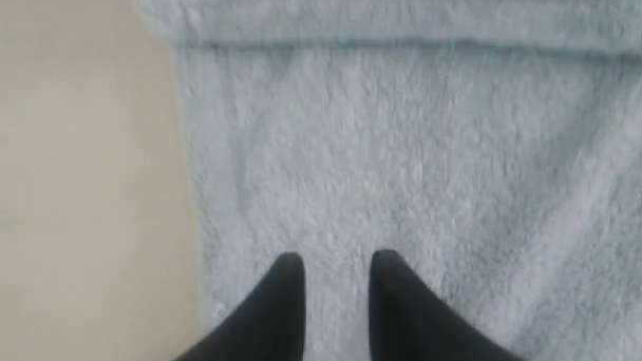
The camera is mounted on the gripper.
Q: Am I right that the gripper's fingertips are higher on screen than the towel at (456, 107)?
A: No.
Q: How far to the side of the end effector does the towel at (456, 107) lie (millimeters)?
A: 44 millimeters right.
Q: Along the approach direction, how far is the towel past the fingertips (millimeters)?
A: 92 millimeters.
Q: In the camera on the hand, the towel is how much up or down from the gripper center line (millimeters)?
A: 27 millimeters up.
